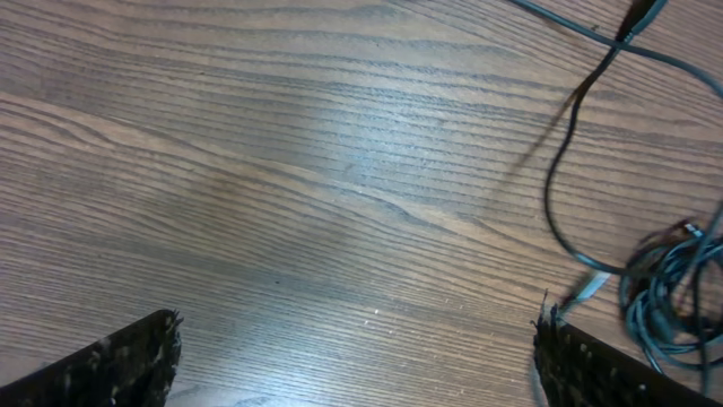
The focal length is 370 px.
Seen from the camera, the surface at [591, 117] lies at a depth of 27.4 cm.
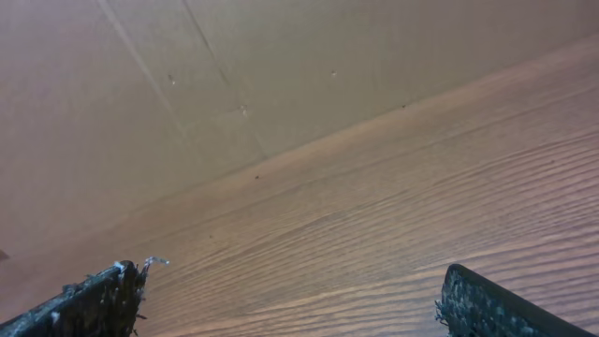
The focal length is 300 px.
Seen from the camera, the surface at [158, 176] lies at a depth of 69.7 cm.
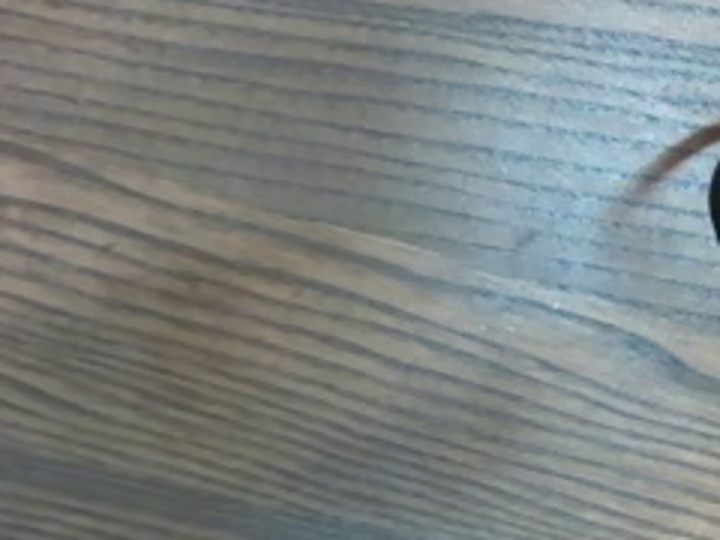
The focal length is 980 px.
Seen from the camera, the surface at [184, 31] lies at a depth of 25.1 cm.
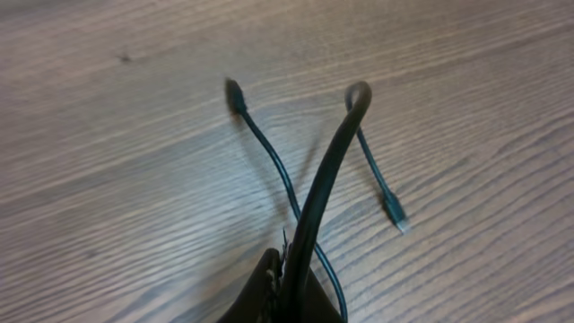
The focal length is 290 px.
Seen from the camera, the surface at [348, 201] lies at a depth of 23.3 cm.
